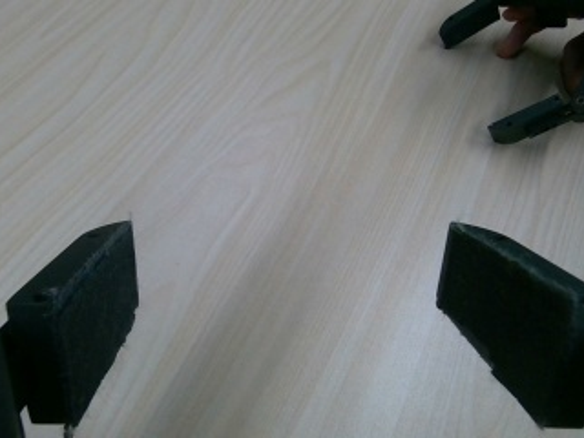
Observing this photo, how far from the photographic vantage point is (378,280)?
8.86 inches

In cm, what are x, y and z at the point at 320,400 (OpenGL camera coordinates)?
(1.3, -8.7, -19.1)

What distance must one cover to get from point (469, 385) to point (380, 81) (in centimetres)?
20.7

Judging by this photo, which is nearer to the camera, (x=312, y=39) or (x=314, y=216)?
(x=314, y=216)

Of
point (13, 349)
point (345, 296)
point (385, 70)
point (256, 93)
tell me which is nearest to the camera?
point (13, 349)

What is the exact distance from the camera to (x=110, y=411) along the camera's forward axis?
173 mm

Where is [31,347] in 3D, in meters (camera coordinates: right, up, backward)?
(-0.042, -0.021, -0.061)

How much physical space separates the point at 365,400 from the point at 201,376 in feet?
0.263

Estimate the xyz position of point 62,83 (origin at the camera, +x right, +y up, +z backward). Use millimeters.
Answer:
(-153, 91, -250)

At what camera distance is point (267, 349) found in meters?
0.198

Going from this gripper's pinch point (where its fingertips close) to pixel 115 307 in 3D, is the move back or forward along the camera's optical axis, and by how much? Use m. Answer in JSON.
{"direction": "back", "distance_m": 0.032}

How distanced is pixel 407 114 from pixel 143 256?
0.663ft

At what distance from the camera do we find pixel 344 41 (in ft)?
1.022

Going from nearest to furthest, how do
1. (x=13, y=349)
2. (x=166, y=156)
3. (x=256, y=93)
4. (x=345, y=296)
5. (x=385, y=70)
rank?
1. (x=13, y=349)
2. (x=345, y=296)
3. (x=166, y=156)
4. (x=256, y=93)
5. (x=385, y=70)

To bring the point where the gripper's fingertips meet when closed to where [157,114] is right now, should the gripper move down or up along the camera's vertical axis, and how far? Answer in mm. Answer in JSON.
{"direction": "up", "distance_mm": 76}

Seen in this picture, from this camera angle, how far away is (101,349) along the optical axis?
7.5 cm

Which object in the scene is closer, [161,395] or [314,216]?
[161,395]

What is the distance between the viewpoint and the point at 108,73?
0.852ft

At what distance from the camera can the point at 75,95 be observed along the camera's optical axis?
247mm

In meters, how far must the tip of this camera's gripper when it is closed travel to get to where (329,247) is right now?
0.117

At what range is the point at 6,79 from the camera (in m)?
0.244

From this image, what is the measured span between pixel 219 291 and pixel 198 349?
0.103 feet

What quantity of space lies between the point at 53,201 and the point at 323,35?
0.230 metres

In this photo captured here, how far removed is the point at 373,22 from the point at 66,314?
333 millimetres

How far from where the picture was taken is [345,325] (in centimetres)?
21.0

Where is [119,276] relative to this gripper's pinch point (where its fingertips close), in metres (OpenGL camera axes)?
(-0.036, -0.005, 0.030)

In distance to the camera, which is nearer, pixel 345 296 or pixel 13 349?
pixel 13 349
